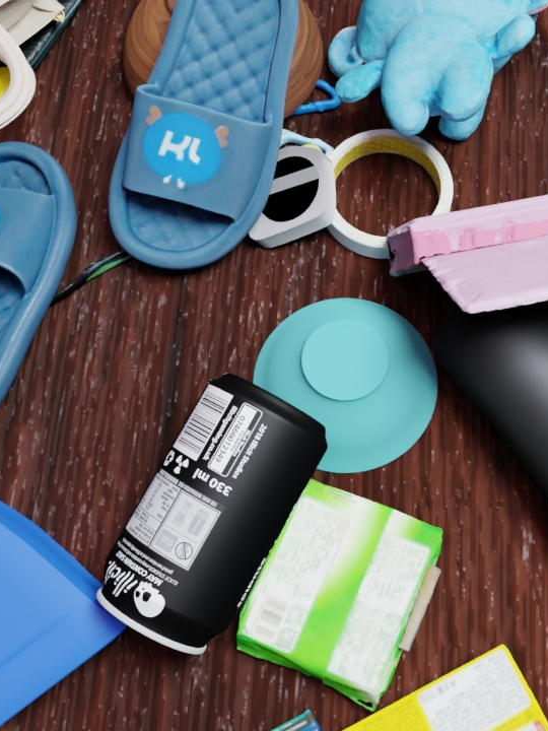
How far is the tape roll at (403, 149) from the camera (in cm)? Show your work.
Edge pixels: (388, 129), (388, 258)
True size ≈ 9.0 cm
Size in pixels = 258 − 129 = 129 px
Focal length ≈ 930 px
Distance from the camera = focal length × true size / size in pixels = 930 × 9.0 / 129 = 64.9 cm
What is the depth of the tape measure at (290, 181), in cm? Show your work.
Edge pixels: (292, 144), (292, 241)
True size ≈ 6.7 cm
Size in pixels = 241 − 144 = 97 px
Distance from the camera = focal length × true size / size in pixels = 930 × 6.7 / 97 = 64.2 cm
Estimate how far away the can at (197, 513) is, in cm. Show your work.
Edge pixels: (275, 396), (142, 635)
True size ≈ 15.8 cm
Size in pixels = √((275 − 142)² + (635 − 396)²) = 274 px
Distance from the camera = focal length × true size / size in pixels = 930 × 15.8 / 274 = 53.6 cm
